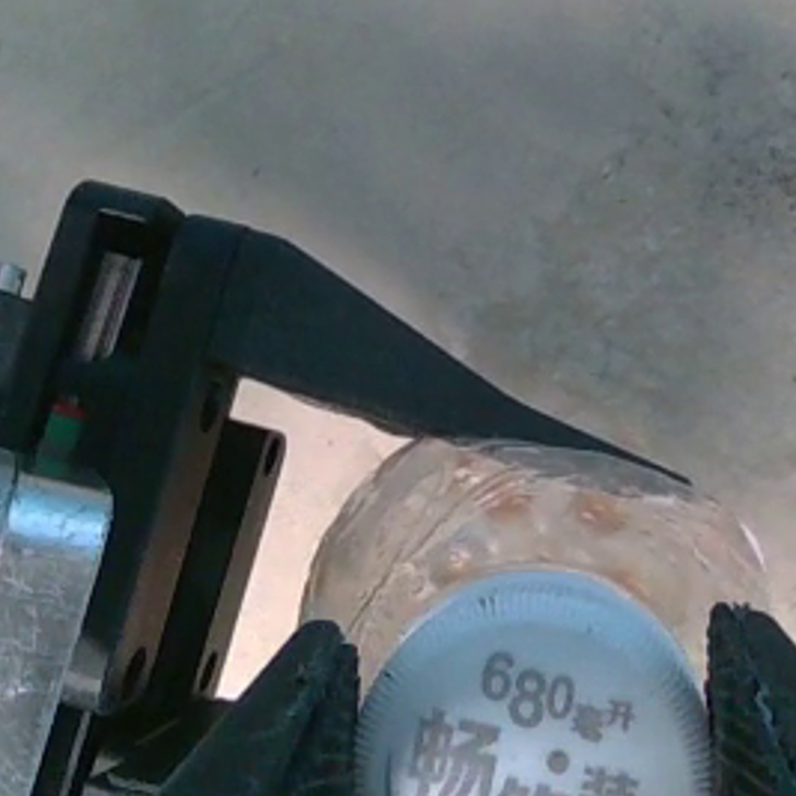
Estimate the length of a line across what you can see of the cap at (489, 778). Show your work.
Real size ≈ 2.7 cm
Edge pixels: (359, 778), (708, 778)
Size in the image = 708 − 359 = 349 px
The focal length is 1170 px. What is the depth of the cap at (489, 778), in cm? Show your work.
Depth = focal length × real size / size in the image = 1170 × 2.7 / 349 = 9.1 cm
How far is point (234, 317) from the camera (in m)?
0.14
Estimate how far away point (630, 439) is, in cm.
35.1
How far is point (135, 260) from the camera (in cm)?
13.9
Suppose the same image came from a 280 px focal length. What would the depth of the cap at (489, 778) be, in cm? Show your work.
Depth = focal length × real size / size in the image = 280 × 2.7 / 349 = 2.2 cm
